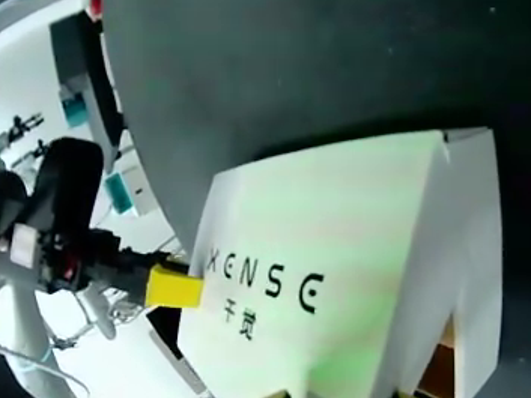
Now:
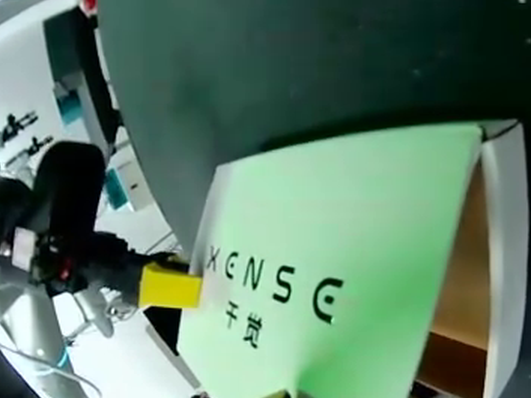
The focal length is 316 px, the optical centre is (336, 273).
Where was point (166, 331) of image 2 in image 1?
[165, 332]
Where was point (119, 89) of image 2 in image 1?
[123, 92]
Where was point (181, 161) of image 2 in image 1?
[182, 165]
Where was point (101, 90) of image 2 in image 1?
[106, 94]
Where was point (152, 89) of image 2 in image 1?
[155, 94]
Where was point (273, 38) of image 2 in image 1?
[267, 48]
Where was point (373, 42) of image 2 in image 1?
[358, 53]
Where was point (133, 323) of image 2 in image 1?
[135, 326]
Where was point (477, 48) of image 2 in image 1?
[453, 56]
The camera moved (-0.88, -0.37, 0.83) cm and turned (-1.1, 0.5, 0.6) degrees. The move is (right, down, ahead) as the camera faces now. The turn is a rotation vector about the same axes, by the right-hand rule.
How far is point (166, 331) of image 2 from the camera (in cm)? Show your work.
In image 1: (165, 332)
Lens distortion: too large to triangulate
Depth: about 172.0 cm
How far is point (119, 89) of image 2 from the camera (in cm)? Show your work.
In image 1: (123, 92)
Lens distortion: too large to triangulate
Depth: about 44.3 cm
